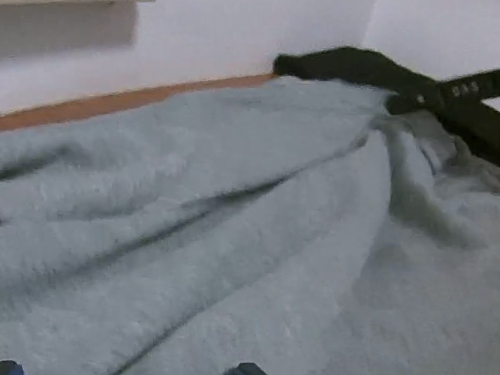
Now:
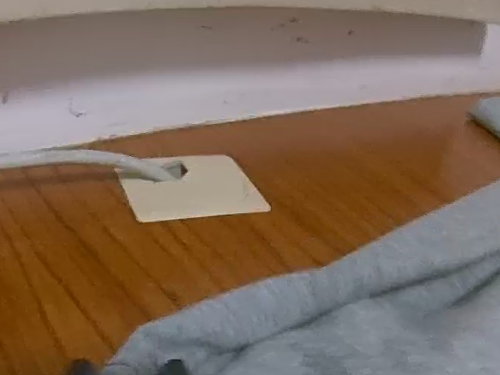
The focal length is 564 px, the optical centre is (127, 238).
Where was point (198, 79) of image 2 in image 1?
out of view
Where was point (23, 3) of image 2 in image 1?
out of view
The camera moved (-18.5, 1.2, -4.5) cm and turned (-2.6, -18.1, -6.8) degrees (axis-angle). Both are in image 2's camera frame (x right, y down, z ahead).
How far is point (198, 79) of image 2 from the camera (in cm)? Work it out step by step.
In image 1: out of view, so can't triangulate
Depth ≈ 32.1 cm
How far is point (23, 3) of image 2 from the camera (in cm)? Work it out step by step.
In image 1: out of view, so can't triangulate
Depth ≈ 20.8 cm
